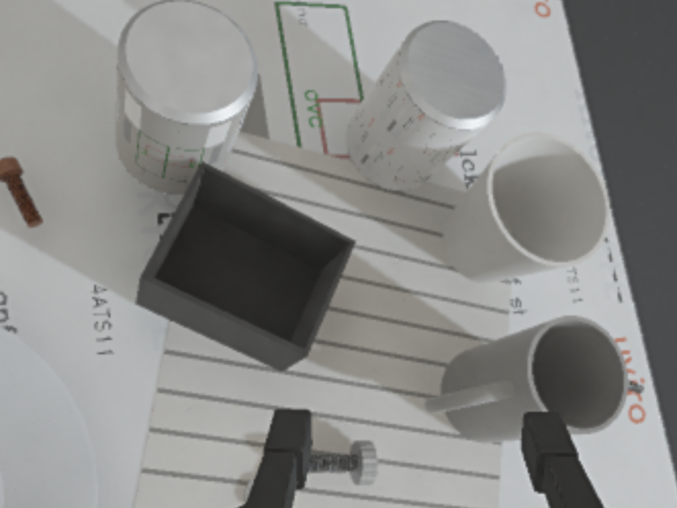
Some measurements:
For the can at pixel column 181, row 91 versus the mug at pixel column 561, row 371, closer to the camera is the can.
For the bolt at pixel column 352, row 463 versus the cup at pixel column 532, row 209, closer to the camera is the bolt.
For point column 563, row 113 versus the bin at pixel column 244, row 269, closer to the camera is the bin at pixel column 244, row 269.
For point column 600, row 373 versus point column 412, row 181, closer to the camera is point column 600, row 373.
